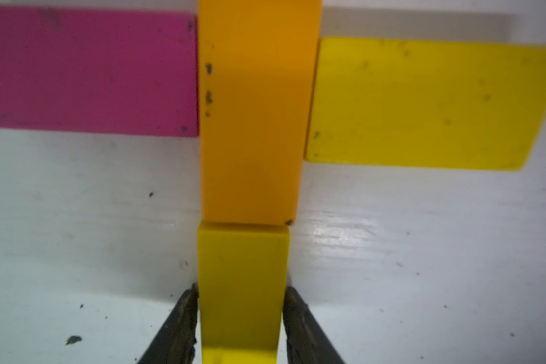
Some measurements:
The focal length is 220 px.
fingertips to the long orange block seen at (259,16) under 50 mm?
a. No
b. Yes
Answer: a
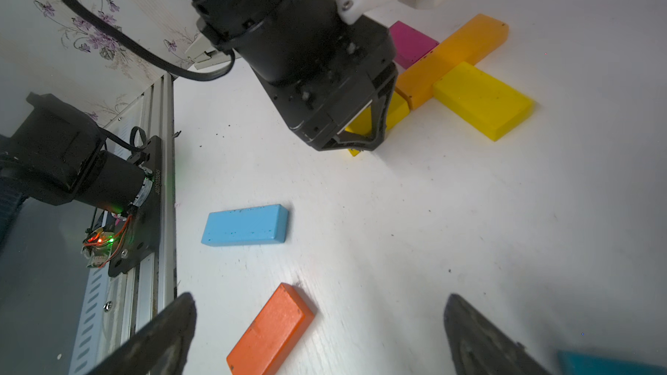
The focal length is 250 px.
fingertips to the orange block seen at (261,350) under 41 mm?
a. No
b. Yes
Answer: a
